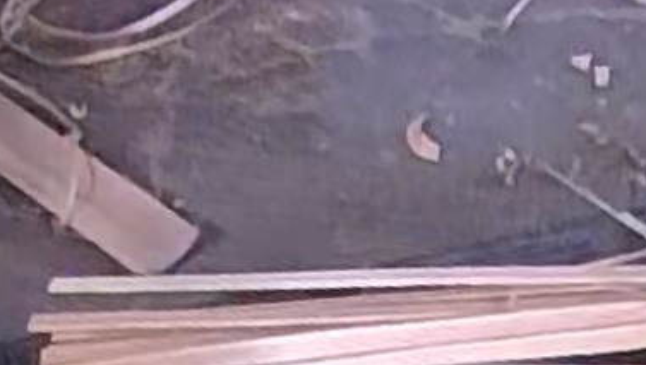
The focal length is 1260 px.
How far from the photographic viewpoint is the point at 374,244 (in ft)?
2.578

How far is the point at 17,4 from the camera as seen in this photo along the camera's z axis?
0.984 m

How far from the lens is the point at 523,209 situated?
0.796 m

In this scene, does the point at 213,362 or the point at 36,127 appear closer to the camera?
the point at 213,362

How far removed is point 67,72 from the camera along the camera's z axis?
3.063ft

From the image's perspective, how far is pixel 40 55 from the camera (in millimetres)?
945

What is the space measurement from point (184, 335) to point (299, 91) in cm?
33.3

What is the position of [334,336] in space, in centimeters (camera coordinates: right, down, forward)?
(0.6, 7.7, 63.2)

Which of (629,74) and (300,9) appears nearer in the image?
(629,74)

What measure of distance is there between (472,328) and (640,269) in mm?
94

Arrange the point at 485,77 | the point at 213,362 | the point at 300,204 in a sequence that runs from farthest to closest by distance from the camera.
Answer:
the point at 485,77 → the point at 300,204 → the point at 213,362

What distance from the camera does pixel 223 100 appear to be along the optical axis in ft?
3.011

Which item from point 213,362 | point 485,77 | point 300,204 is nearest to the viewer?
point 213,362

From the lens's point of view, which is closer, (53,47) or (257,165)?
(257,165)

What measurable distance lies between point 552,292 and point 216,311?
173 millimetres

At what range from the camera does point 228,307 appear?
0.640m

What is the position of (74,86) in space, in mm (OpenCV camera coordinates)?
(-183, -71, 919)

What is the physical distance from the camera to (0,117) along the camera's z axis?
89.6 centimetres

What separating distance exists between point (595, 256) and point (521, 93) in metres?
0.237

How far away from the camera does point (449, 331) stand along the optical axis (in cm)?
64.0

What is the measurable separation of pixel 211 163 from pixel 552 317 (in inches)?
11.94

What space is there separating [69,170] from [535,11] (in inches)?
14.65

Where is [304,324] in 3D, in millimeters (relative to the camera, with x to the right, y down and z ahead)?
(-10, 71, 632)
